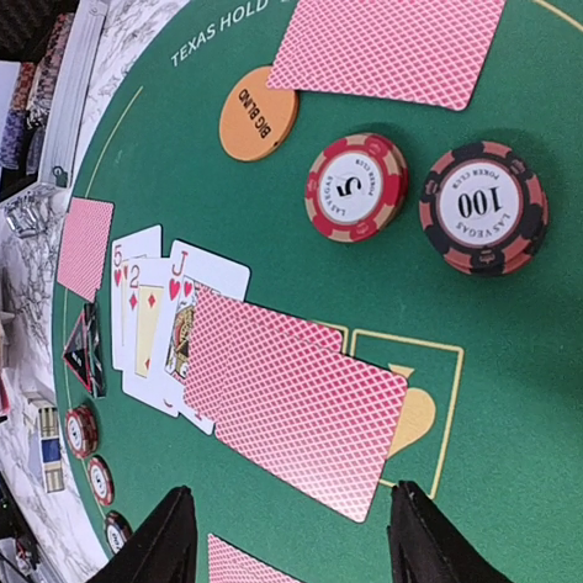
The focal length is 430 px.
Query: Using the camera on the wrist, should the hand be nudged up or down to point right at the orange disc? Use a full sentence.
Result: In the wrist camera image, pointing straight at the orange disc requires the gripper to move up.
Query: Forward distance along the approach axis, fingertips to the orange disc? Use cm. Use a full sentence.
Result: Projected onto the approach axis, the distance from the fingertips to the orange disc comes to 14.4 cm.
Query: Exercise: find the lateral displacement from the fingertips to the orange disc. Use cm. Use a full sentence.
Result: Laterally, the orange disc lies away from the gripper tips by 1.4 cm left.
